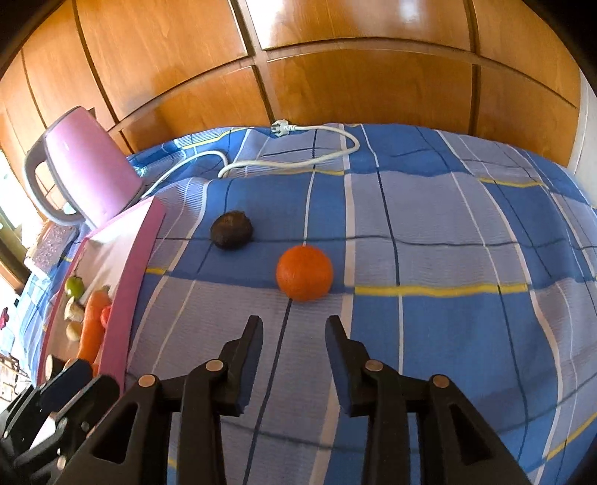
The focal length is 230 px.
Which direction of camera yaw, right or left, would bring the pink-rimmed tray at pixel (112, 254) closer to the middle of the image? Left
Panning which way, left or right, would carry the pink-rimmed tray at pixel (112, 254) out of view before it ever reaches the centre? Right
